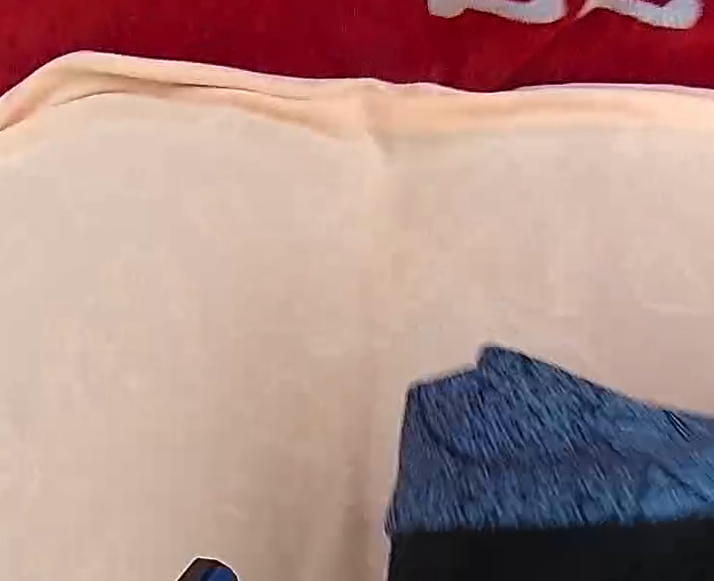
the surface at (59,270)–the cream cloth at pixel (91,328) distance = 0.041 metres
lens-to-cream cloth at pixel (91,328) distance = 0.258 metres
the surface at (59,270) distance to camera = 0.274 metres
measured depth of the surface at (567,524) = 0.131 metres
the surface at (291,213) z-depth = 0.279 metres
